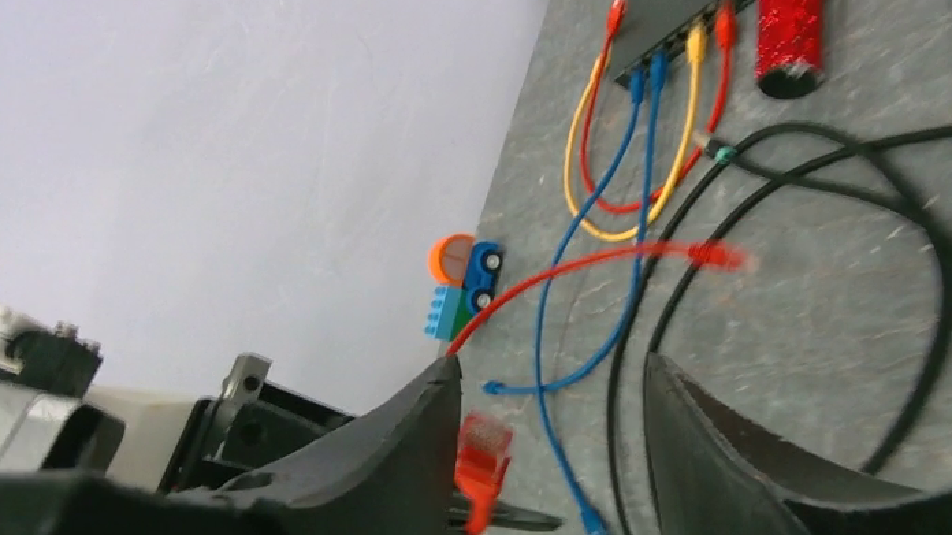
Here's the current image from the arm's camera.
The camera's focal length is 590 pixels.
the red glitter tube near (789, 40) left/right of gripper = Right.
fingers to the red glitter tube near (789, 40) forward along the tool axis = 27.1 cm.
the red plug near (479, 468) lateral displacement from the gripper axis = 2.1 cm to the left.
